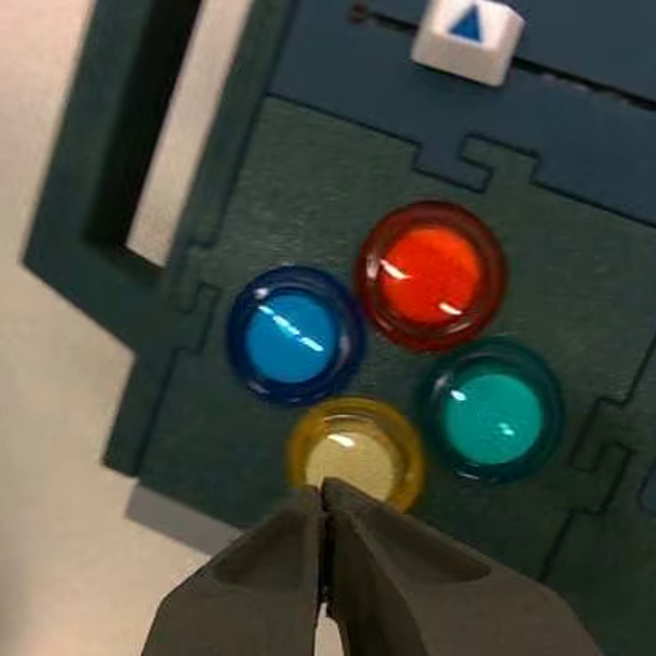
Suppose the teal button at (491, 412) gets packed so it sits right over the yellow button at (354, 452). In the photo, does the teal button at (491, 412) move left or right?
left

Suppose the teal button at (491, 412) gets packed so it sits right over the blue button at (293, 333). In the photo, does the teal button at (491, 412) move left or right?
left

If a person described the blue button at (293, 333) as being to the left of the orange-red button at (428, 274) here, did they make an error?
no

Starting from the centre of the picture, which direction leads toward the orange-red button at (428, 274), left or right?
right

